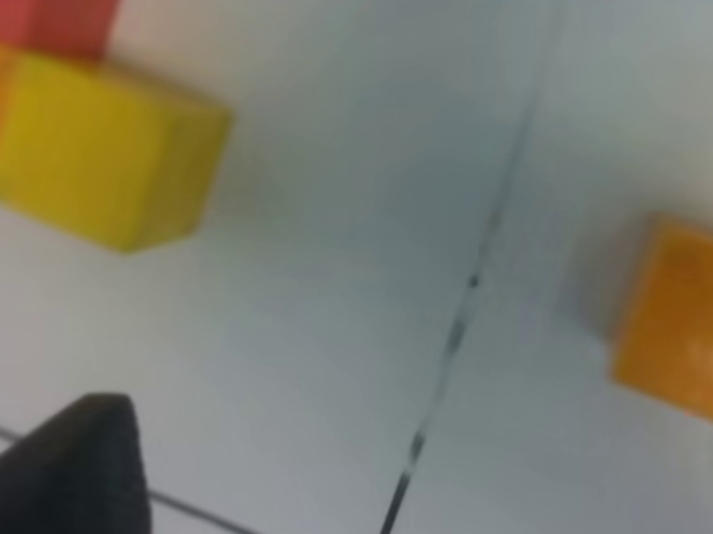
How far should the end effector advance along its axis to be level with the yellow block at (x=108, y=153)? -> 12.5 centimeters.
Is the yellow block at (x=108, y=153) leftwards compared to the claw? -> Yes
